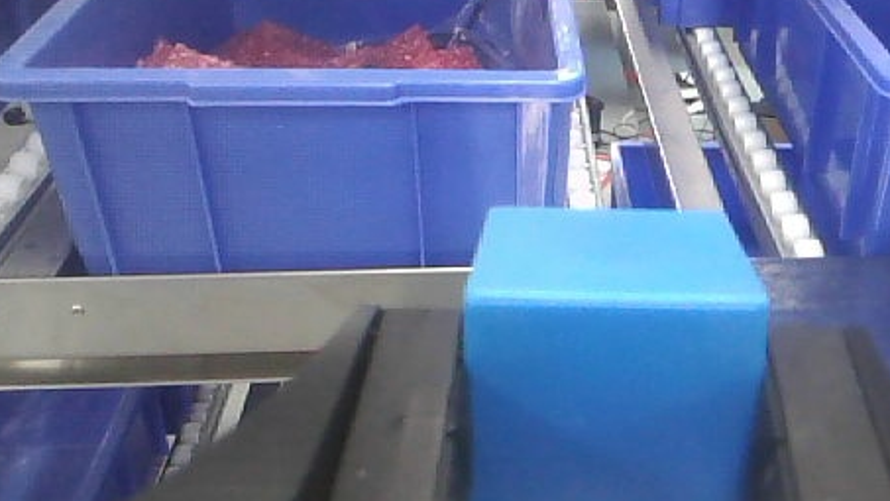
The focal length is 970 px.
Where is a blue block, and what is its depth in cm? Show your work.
Position in the image: (617, 325)
Edges: (472, 384), (761, 384)
Apparent size = 761 - 472 = 289 px
Actual size ≈ 3.2 cm
Distance from the camera = focal length × actual size / apparent size = 970 × 3.2 / 289 = 10.7 cm
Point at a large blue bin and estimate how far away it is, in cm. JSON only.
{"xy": [242, 167], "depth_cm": 61.8}
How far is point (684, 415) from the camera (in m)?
0.109
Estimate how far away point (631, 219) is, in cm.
12.5
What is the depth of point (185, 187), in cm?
62.5
